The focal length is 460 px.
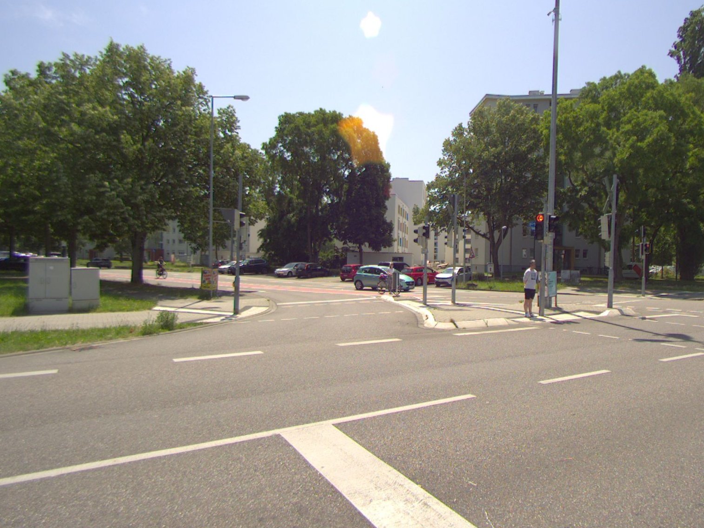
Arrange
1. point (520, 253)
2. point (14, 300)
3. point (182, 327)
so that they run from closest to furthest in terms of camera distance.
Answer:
point (182, 327), point (14, 300), point (520, 253)

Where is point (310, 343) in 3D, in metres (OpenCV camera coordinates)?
(-0.77, 1.43, 8.72)

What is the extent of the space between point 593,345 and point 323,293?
52.0 ft

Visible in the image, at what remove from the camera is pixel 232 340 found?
918cm

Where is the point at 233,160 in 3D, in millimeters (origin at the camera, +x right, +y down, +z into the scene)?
(-5922, -5007, 23698)

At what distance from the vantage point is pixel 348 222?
6085 centimetres

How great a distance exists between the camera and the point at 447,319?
1150 cm

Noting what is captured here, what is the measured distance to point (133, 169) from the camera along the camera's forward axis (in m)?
21.4

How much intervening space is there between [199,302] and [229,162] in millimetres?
8902

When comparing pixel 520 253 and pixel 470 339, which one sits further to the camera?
pixel 520 253

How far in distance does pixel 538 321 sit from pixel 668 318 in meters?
4.13

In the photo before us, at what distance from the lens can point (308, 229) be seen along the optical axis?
65.2 m

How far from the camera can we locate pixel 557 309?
1464 cm

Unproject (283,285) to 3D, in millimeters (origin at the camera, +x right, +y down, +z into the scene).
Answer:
(-4150, 1298, 28668)

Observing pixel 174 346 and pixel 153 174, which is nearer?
pixel 174 346

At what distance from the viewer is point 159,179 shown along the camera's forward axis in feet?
71.9

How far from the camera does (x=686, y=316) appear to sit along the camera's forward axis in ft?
42.2

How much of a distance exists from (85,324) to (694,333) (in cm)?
1372

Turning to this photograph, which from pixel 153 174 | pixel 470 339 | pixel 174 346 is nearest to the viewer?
pixel 174 346

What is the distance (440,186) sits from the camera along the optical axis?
49515 millimetres

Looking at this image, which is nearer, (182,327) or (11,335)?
(11,335)

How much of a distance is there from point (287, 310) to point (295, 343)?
21.1ft

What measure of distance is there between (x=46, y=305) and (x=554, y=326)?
15.0 metres
